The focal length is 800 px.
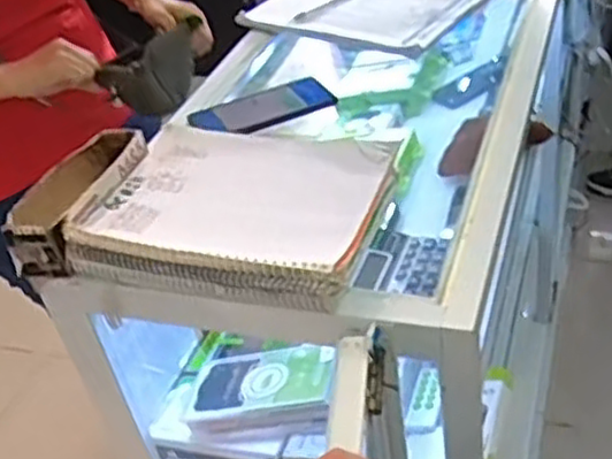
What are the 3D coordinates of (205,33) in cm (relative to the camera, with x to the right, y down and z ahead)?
(-16.3, -31.8, 130.9)

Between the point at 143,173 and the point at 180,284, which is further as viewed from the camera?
the point at 143,173

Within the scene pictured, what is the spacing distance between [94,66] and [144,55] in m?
0.08

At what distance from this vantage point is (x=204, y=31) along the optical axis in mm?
1308

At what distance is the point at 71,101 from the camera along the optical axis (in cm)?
124.1

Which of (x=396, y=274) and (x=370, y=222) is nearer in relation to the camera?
(x=370, y=222)

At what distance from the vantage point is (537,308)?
149.9cm

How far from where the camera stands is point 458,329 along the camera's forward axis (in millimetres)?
607

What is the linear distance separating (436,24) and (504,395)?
52.4 cm

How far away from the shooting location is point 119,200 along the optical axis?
76.4 cm

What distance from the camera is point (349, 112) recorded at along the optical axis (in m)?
1.49

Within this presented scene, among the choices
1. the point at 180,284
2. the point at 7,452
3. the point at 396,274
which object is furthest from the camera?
the point at 7,452

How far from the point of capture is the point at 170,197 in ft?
2.49

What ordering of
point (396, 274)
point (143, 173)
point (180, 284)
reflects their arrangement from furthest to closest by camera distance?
point (396, 274) → point (143, 173) → point (180, 284)

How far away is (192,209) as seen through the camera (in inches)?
29.18

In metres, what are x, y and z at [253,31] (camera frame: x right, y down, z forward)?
(-0.073, -0.278, 1.126)

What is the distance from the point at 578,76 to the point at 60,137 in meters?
1.42

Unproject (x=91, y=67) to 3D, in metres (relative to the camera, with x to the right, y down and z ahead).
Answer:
(-0.320, -0.242, 1.209)

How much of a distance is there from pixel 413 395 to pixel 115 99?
27.11 inches

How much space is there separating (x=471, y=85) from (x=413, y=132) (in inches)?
31.55

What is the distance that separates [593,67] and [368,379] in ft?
5.68

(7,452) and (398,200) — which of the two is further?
(7,452)

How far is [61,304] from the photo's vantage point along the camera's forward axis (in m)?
0.76
